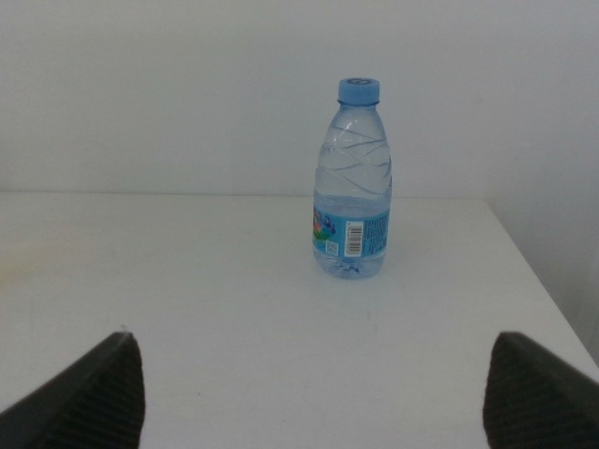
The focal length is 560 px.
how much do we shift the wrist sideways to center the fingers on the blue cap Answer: 1.9 inches to the right
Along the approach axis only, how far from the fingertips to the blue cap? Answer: About 13.1 inches
